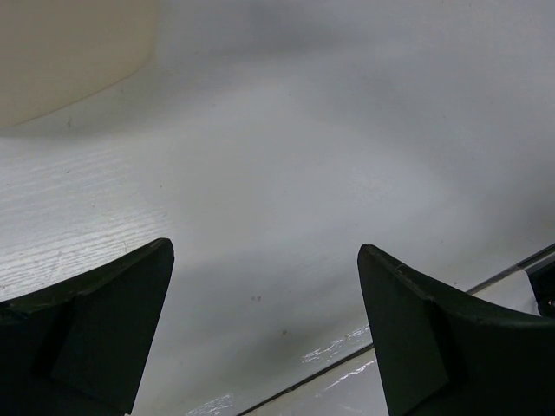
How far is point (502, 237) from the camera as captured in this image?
15.86 inches

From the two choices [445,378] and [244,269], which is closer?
[445,378]

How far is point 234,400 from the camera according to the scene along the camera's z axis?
0.28 meters

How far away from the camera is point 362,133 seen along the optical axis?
14.22 inches

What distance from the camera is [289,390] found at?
0.29m

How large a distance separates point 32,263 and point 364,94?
0.34 m

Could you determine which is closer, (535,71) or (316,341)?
(316,341)

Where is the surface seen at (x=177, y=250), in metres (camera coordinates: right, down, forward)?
(-0.083, 0.032, 0.282)

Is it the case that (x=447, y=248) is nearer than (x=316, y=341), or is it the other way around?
(x=316, y=341)

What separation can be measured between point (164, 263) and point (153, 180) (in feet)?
0.53

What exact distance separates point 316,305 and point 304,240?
61mm

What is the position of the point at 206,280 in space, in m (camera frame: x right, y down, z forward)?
(-0.059, 0.058, 0.286)

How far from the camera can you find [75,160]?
0.27 m

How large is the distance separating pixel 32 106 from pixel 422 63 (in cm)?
40.6

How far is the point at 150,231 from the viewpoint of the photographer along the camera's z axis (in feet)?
0.91

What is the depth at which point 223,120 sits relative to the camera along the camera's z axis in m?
0.31

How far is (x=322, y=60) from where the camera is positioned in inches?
14.16
